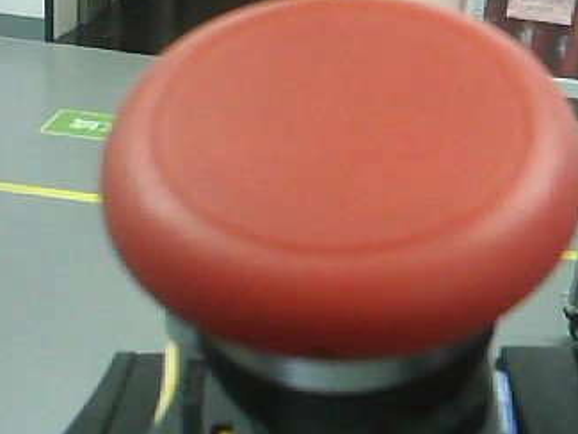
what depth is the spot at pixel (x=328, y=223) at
Approximately 7.5 cm.
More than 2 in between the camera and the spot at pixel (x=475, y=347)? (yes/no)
Yes.
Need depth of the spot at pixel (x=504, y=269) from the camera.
Close to 7.3 cm.
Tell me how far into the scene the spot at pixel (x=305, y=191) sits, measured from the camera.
Looks like 7.7 cm.
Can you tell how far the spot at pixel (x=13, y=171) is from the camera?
About 291.1 cm from the camera.
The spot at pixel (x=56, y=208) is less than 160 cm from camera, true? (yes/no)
No.
